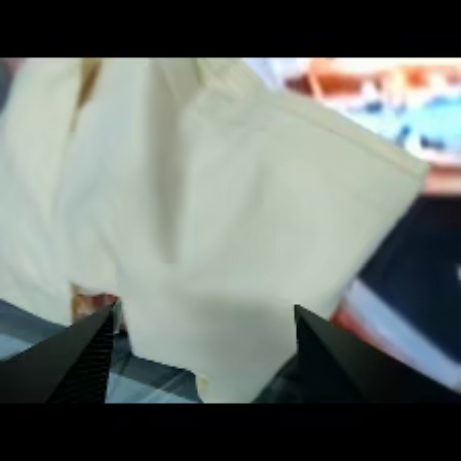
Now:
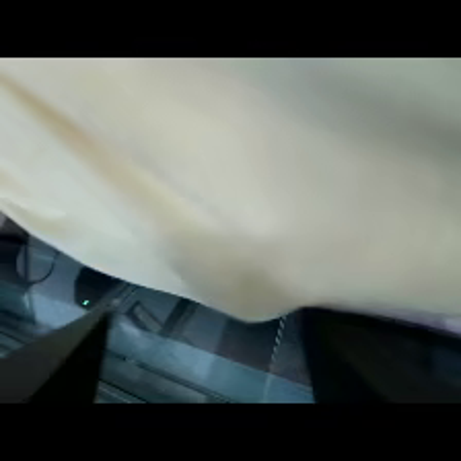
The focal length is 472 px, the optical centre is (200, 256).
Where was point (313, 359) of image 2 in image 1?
on the gripper
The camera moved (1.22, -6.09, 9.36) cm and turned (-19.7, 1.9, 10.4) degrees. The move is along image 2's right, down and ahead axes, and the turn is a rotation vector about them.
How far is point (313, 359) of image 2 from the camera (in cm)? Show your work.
Same point in image 1: it moves with the camera, so can't triangulate
Estimated depth ≈ 17.9 cm
